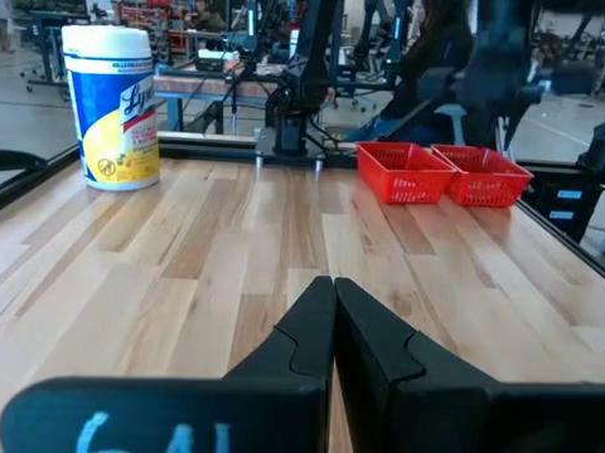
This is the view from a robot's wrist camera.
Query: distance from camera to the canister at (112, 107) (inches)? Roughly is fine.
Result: ~21 in
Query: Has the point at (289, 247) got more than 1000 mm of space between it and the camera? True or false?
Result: false
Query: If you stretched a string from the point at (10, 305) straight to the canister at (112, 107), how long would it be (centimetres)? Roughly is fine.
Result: ~29 cm
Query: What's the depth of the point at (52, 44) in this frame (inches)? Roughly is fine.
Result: ~178 in
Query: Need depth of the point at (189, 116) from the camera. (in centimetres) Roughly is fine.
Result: ~204 cm
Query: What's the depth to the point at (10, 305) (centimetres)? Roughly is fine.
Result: ~35 cm
